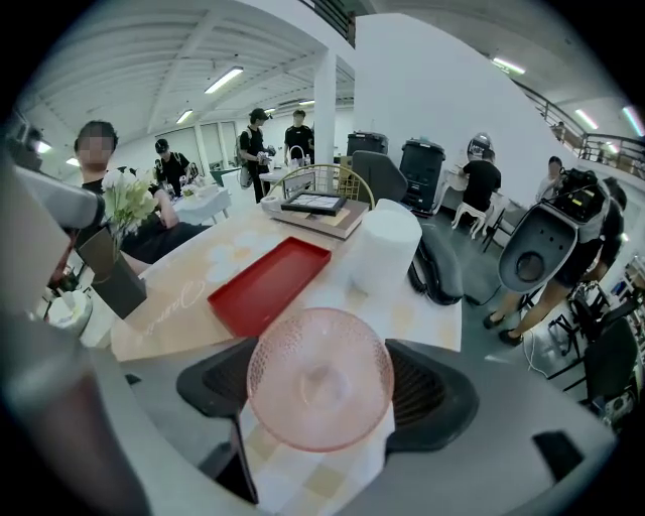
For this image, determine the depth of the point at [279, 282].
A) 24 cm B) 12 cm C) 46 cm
A
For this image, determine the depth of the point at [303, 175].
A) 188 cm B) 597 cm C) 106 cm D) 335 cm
A
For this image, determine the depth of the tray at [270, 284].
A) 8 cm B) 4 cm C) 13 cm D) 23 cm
D
